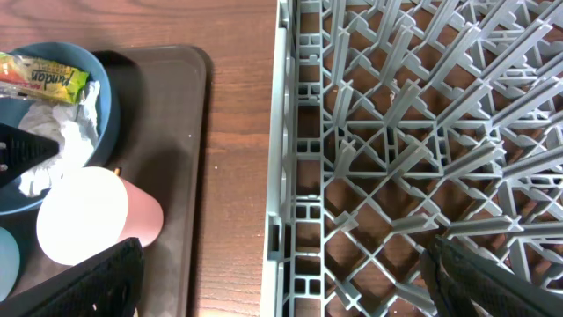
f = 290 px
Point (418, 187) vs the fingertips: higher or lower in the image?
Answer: higher
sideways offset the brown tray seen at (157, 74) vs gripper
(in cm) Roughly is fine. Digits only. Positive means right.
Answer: -16
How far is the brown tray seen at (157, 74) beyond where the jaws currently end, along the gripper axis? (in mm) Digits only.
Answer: 298
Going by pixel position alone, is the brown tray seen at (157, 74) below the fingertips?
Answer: no
